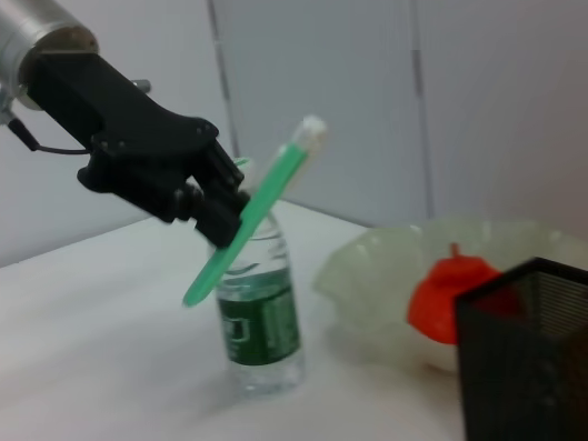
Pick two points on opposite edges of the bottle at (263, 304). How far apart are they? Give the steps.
Physical span ≈ 5.7 cm
Edges: (219, 311), (294, 300)
Span in pixels = sqrt((294 - 219)^2 + (311 - 300)^2) = 76 px
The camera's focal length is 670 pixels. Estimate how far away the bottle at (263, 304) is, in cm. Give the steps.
Depth = focal length * physical span / span in pixels = 670 * 5.7 / 76 = 50.2 cm
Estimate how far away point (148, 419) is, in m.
0.517
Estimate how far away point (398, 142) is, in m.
0.730
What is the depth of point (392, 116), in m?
0.725
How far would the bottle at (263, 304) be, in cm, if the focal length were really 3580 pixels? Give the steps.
Depth = focal length * physical span / span in pixels = 3580 * 5.7 / 76 = 268.5 cm
